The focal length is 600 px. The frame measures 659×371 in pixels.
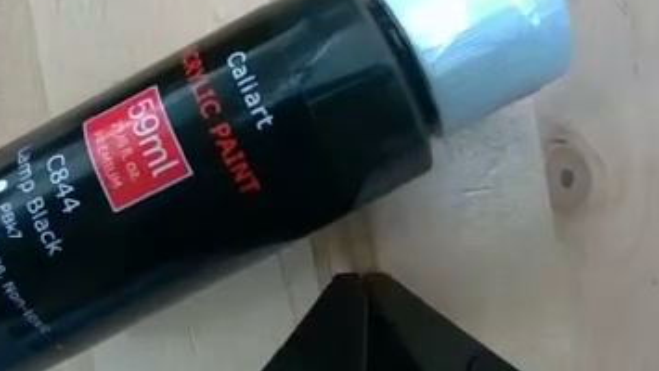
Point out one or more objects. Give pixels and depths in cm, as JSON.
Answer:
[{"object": "black paint bottle", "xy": [175, 186], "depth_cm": 6.8}, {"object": "white cap", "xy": [479, 8], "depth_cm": 7.5}]

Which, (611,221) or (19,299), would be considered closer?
(19,299)

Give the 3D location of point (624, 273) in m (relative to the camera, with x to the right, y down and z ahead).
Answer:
(0.047, 0.014, 0.098)

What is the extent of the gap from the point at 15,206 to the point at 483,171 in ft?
0.224

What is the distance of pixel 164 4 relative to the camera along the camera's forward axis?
101 millimetres

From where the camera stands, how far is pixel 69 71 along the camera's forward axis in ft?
0.333

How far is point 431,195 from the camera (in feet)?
0.324

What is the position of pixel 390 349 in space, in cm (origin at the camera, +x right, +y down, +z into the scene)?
(0.8, 2.2, 8.1)

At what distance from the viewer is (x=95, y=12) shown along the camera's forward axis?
10.1 centimetres

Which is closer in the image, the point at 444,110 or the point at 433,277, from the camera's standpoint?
the point at 444,110

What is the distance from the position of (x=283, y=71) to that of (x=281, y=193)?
1.4cm

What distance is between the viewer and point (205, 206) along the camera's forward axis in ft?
0.227

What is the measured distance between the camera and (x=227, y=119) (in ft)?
0.224

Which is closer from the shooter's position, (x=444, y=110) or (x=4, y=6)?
(x=444, y=110)

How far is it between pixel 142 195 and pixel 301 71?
2.3cm

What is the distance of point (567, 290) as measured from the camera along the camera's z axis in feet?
0.323

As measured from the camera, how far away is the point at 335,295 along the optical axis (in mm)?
94
